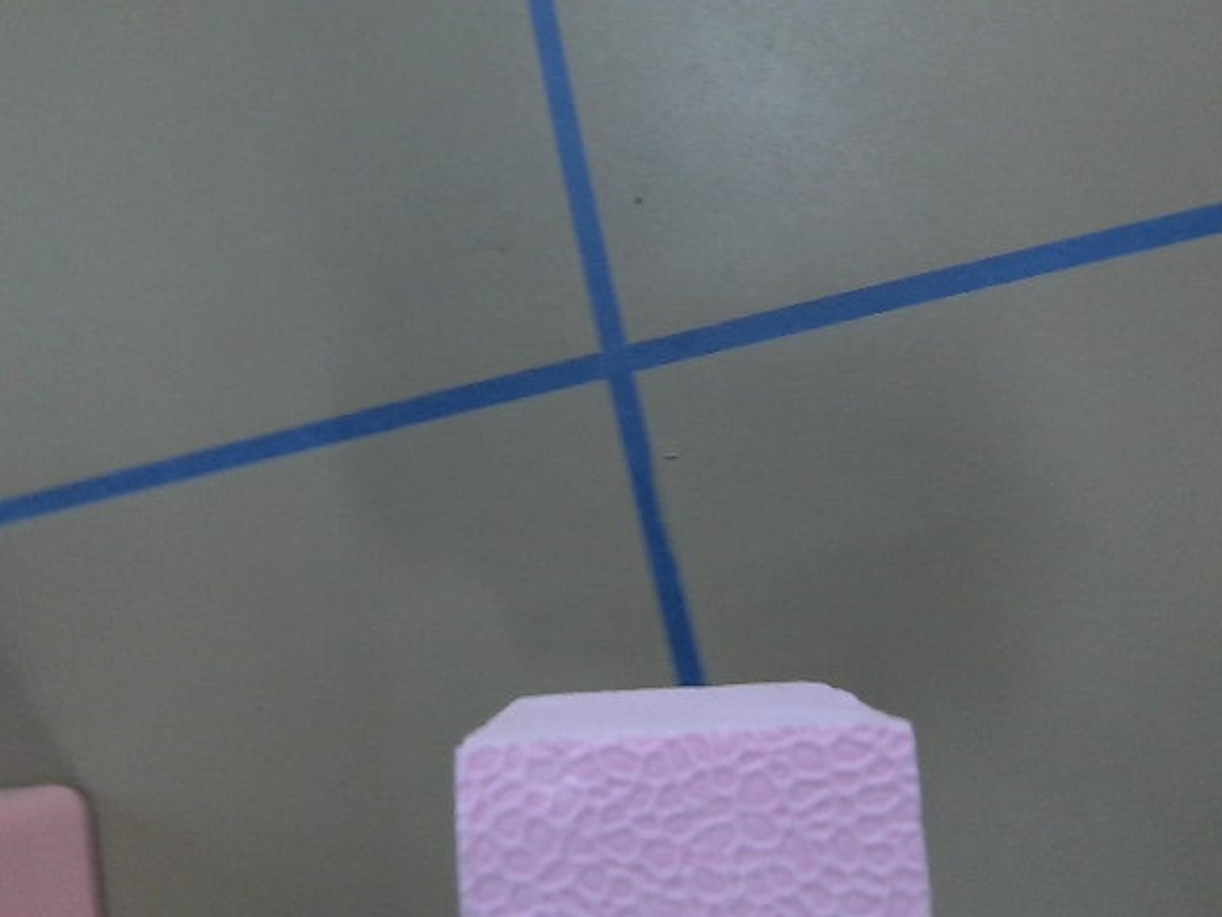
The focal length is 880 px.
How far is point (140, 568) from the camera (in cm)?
35.3
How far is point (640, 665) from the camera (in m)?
0.32
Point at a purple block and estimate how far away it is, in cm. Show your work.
Position in the image: (753, 801)
Edges: (457, 800), (919, 800)
Apparent span = 919 − 457 = 462 px
Physical span ≈ 6.4 cm
Depth = focal length × physical span / apparent span = 880 × 6.4 / 462 = 12.2 cm
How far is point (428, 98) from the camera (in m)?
0.35
